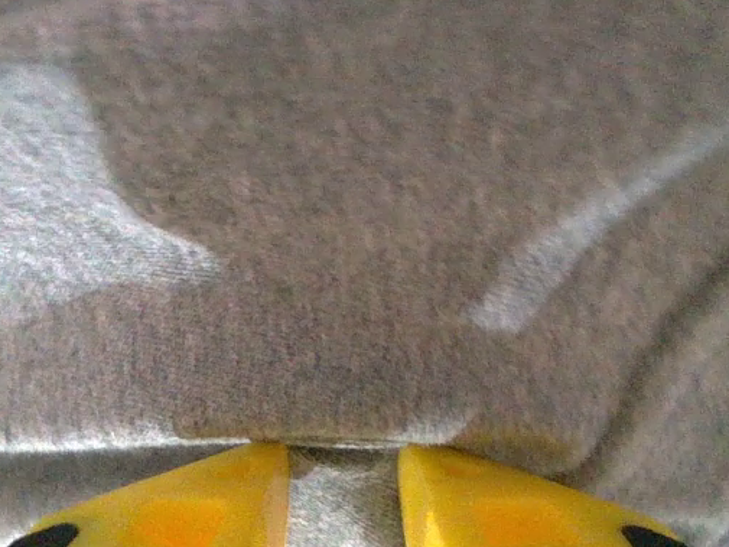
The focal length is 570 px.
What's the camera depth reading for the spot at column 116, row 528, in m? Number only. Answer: 0.064
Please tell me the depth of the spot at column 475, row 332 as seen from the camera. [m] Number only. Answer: 0.080
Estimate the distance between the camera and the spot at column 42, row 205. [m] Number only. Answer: 0.080
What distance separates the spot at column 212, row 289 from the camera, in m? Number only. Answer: 0.084
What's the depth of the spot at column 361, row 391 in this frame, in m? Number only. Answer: 0.083
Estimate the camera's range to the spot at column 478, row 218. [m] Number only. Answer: 0.073
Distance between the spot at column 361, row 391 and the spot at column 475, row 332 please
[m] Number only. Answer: 0.019
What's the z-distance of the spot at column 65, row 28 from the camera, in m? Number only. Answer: 0.069
